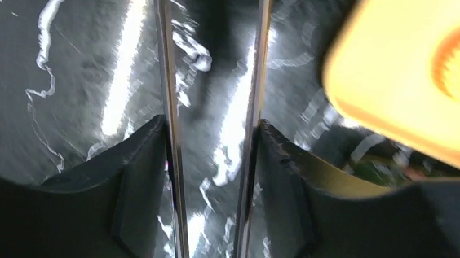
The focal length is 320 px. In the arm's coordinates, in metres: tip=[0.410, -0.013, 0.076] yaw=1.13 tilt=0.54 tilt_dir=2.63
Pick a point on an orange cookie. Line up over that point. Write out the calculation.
Orange cookie: pixel (458, 60)
Spot straight below the gripper: (209, 82)
Error right in the picture ≈ 0.157 m
Error up in the picture ≈ 0.021 m
Picture right, in the arm's axes = (cos(yaw), sin(yaw)) = (cos(1.13), sin(1.13)) = (0.427, 0.904)
Picture up, in the arm's axes = (-sin(yaw), cos(yaw)) = (-0.904, 0.427)
Move = error right × picture right + error up × picture up = 0.157 × (0.427, 0.904) + 0.021 × (-0.904, 0.427) = (0.048, 0.151) m
Goal = tip + move = (0.410, -0.013) + (0.048, 0.151) = (0.458, 0.138) m
Length of the move = √(0.048² + 0.151²) = 0.158 m
Lined up already (within 0.02 m)? 0.158 ≥ 0.02, so no
